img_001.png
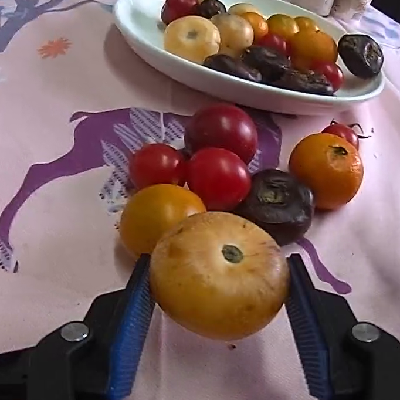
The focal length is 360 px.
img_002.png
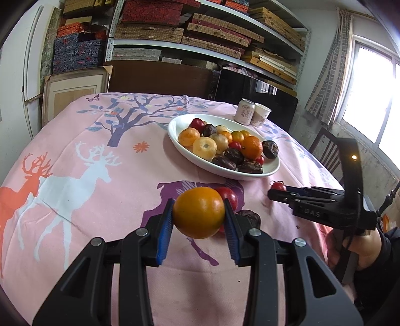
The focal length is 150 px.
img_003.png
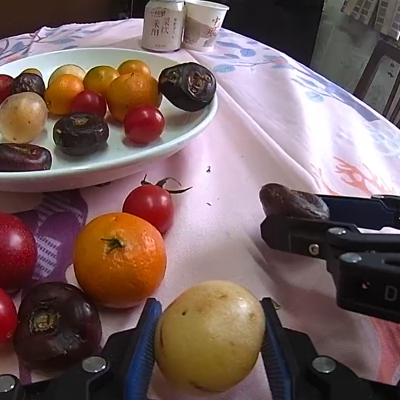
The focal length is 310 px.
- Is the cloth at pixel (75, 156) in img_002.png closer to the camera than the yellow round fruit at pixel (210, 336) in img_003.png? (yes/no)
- no
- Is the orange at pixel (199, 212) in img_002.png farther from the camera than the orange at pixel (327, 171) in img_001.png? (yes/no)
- no
